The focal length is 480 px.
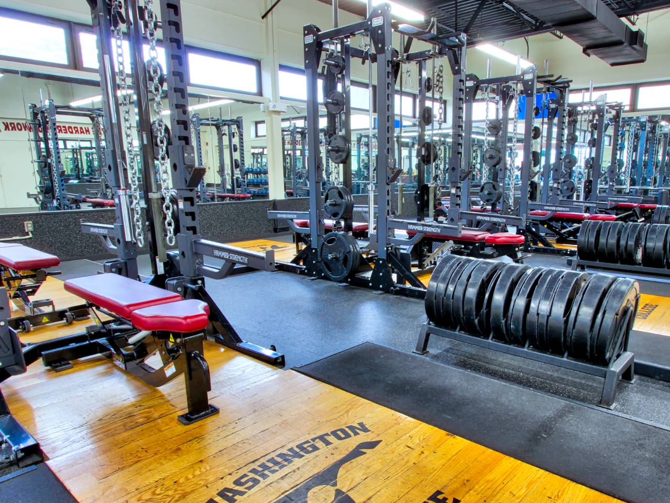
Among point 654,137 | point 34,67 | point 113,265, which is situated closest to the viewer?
point 113,265

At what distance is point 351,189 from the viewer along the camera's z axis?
15.8 ft

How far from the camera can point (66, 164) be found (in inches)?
468

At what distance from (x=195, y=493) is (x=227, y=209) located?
20.6 ft

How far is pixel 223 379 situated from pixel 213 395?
19 centimetres

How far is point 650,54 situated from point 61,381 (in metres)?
11.8

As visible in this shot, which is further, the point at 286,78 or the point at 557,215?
the point at 286,78

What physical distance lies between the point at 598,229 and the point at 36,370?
4734mm

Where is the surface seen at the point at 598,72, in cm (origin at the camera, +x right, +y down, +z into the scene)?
(597, -403, 1043)

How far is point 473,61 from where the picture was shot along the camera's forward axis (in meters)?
12.2

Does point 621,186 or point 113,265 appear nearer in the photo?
point 113,265

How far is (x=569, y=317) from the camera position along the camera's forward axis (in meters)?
2.18

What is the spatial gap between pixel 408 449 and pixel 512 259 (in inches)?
149

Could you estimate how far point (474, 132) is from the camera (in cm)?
1072

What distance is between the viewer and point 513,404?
2110 mm

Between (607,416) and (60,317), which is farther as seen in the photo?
(60,317)

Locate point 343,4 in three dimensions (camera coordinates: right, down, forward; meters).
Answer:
(0.22, -4.40, 8.93)

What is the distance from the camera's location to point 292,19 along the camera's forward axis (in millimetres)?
8373

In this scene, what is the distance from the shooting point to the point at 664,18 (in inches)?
375

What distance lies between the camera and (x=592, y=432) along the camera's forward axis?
1828 mm

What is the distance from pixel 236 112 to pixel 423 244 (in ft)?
23.7

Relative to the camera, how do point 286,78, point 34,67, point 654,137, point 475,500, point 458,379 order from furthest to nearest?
point 654,137
point 286,78
point 34,67
point 458,379
point 475,500

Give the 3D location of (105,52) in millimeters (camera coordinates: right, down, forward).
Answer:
(-1316, -1155, 3064)
